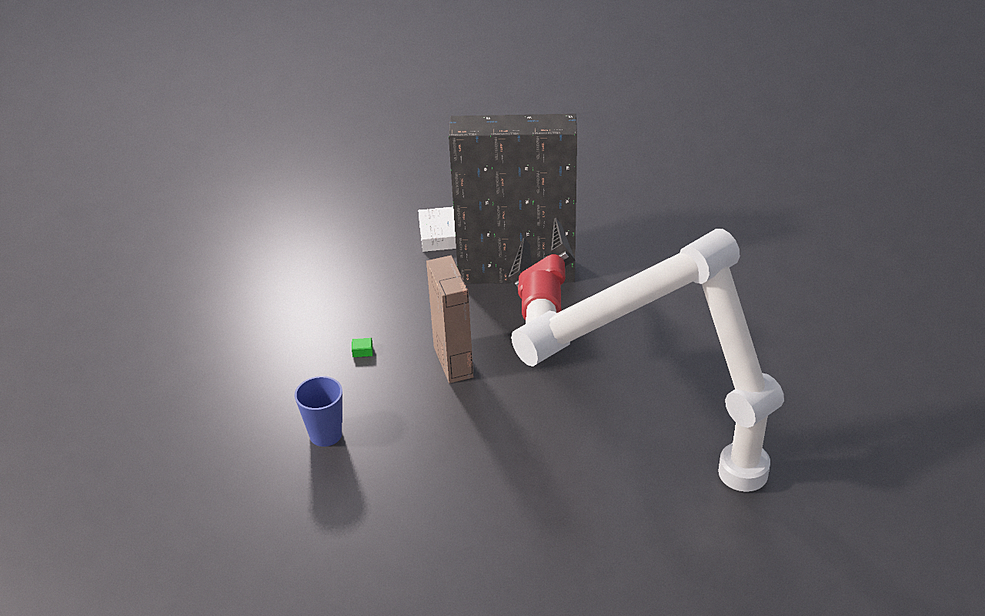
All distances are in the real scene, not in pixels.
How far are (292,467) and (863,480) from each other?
2.628 ft

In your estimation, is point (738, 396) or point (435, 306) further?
point (435, 306)

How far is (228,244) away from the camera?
2098mm

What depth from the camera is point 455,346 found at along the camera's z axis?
69.51 inches

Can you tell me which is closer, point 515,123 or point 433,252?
point 515,123

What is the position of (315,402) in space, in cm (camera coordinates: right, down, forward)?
(-25.8, 13.8, 172.6)

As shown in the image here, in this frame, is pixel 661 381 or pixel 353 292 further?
pixel 353 292

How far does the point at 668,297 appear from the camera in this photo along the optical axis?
1948 millimetres

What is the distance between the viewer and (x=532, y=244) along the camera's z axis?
1.936 meters

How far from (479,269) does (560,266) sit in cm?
35.5

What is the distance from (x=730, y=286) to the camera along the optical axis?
149.7cm

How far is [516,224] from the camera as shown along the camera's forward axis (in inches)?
75.20

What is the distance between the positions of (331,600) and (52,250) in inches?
37.39

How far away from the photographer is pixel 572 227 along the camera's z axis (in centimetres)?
191.2

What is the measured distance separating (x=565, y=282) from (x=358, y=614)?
71.4 cm

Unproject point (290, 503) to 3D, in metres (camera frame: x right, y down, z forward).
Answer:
(-0.280, 0.272, 1.639)

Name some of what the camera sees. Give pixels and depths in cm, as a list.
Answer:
- block [362,347]: 185.2 cm

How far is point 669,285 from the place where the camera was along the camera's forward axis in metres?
1.488
